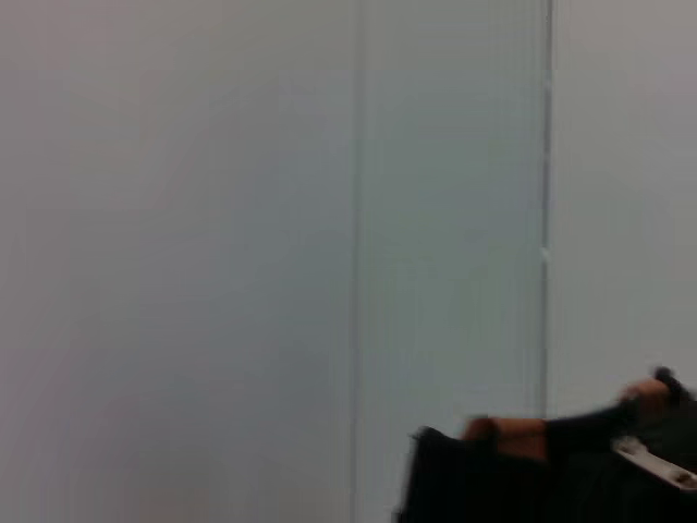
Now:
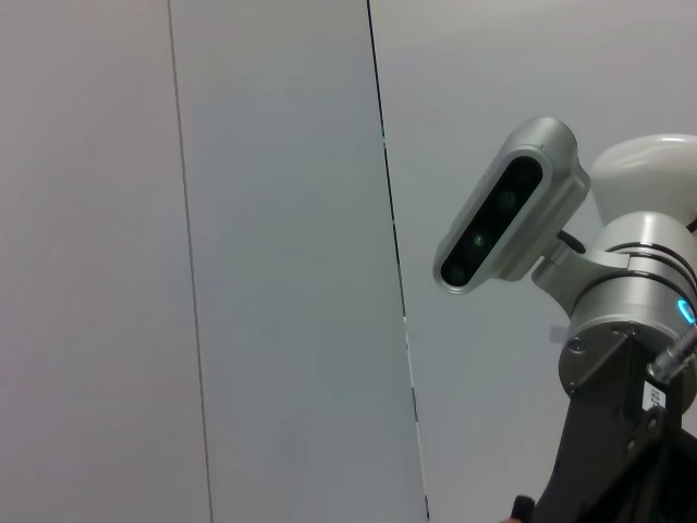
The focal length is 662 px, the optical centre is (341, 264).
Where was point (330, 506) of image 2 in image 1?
[457, 391]
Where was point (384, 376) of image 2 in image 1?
[519, 284]
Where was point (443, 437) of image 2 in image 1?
[570, 350]
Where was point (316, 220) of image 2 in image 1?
[470, 124]
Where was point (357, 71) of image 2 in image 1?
out of view
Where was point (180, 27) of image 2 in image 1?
out of view
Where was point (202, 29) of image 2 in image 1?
out of view
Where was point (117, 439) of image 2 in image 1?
[287, 296]
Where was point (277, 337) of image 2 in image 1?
[423, 230]
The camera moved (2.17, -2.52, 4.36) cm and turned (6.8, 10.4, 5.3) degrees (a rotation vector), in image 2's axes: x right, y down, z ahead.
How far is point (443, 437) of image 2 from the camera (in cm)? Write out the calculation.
Match in image 1: (570, 350)
Lens distortion: small
Corrected for the turn = (570, 350) rotated by (-6.8, -10.4, -5.3) degrees = (456, 410)
Parallax in y = 410 - 437 = -27 px
Pixels from centre = 410 - 264 = 146 px
Depth = (focal length * move down - pixels from centre * move ahead) / parallax = (662 * (-2.52) - 146 * 4.36) / (-27) = (-1668.24 - 636.56) / (-27) = -2304.8 / (-27) = 85.4 cm
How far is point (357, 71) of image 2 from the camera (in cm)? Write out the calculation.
Match in image 1: out of view, so can't triangulate
Depth by eye ≈ 85.6 cm
